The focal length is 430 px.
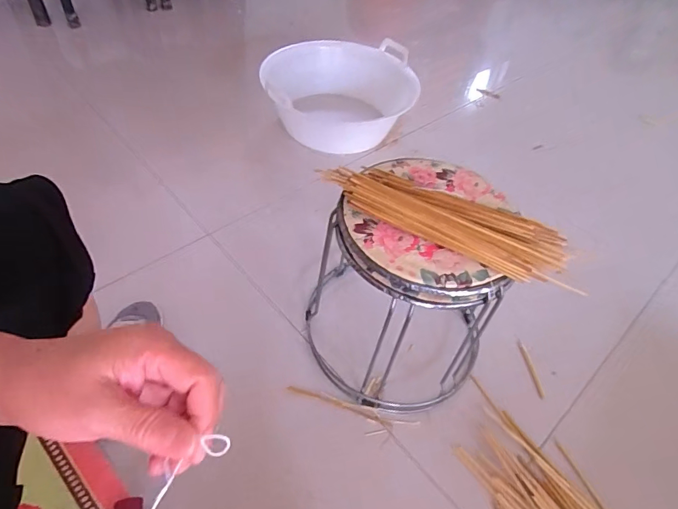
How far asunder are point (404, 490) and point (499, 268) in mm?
410

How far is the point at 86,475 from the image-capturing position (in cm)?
66.5

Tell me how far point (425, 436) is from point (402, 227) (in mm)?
396

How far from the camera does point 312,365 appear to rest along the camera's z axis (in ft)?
2.739

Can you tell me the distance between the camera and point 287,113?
1233 millimetres

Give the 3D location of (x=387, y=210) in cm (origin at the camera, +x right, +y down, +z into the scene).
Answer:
(7.0, -6.4, 62.3)

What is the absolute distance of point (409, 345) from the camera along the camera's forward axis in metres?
0.878

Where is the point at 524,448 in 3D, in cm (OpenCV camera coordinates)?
(32.8, 34.3, 76.6)

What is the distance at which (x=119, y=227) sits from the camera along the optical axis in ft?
7.347

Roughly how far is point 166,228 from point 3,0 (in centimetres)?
118.5

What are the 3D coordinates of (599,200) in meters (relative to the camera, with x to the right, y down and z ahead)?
(0.743, -0.155, 1.236)

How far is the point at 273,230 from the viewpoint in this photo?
1.132 meters

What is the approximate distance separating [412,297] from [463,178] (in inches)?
9.95

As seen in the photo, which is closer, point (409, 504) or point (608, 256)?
point (409, 504)

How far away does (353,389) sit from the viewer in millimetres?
796

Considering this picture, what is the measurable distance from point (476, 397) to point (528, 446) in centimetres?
11.8

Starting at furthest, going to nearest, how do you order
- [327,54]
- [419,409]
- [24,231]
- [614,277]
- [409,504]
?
[327,54]
[614,277]
[419,409]
[409,504]
[24,231]

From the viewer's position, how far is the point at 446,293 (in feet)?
1.874

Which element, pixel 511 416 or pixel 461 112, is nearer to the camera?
pixel 511 416

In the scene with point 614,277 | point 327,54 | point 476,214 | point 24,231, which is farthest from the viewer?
point 327,54

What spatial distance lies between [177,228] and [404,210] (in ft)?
6.601

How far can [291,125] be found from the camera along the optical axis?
1265 millimetres
